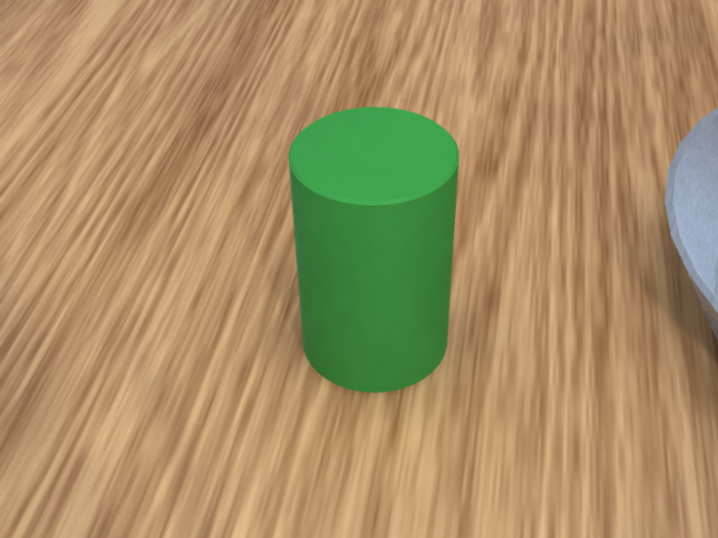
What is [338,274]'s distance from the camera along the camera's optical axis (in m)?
0.317

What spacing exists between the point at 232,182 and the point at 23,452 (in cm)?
16.6

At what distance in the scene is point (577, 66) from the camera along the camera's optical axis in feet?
1.727

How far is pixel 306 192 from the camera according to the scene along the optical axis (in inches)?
11.96

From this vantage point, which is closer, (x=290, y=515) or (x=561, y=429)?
(x=290, y=515)

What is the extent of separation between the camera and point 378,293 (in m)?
0.319

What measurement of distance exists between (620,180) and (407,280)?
173 mm

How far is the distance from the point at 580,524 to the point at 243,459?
0.114 meters

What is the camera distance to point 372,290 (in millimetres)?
318

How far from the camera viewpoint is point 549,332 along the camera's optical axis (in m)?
0.375

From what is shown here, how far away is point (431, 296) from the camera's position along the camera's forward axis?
0.330 meters

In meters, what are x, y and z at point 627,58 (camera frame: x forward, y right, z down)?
(0.532, 0.148, -0.116)

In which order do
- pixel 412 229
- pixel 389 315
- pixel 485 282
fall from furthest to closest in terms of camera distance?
1. pixel 485 282
2. pixel 389 315
3. pixel 412 229

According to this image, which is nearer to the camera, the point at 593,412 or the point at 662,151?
the point at 593,412

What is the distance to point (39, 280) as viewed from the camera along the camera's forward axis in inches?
15.83

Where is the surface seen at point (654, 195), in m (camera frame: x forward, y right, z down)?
(0.439, 0.134, -0.034)

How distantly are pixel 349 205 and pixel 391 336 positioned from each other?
0.191 feet
